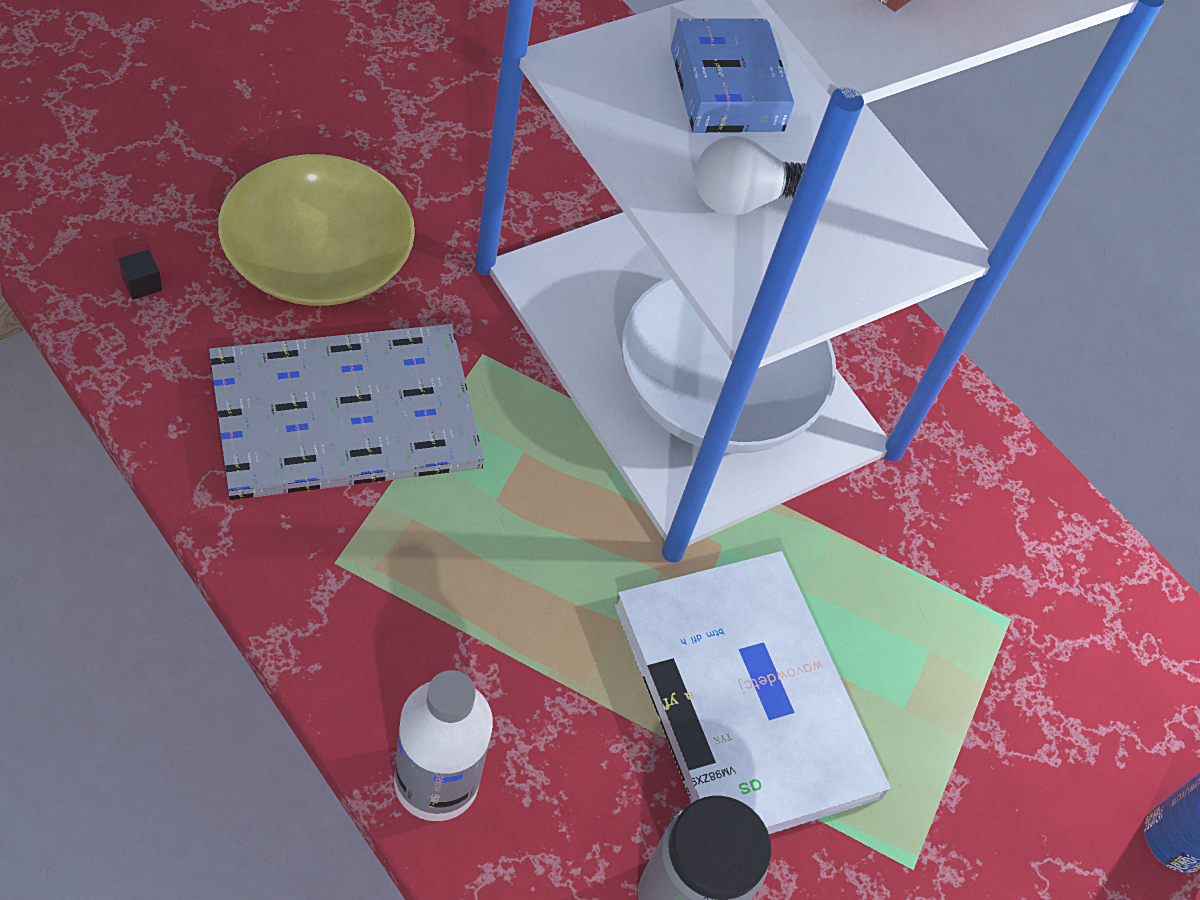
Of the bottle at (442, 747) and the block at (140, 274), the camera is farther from the block.
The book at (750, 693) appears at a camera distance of 115.8 cm.
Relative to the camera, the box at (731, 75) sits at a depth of 113.2 cm.
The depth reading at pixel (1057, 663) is 123.6 cm.
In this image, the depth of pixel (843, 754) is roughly 114.2 cm.
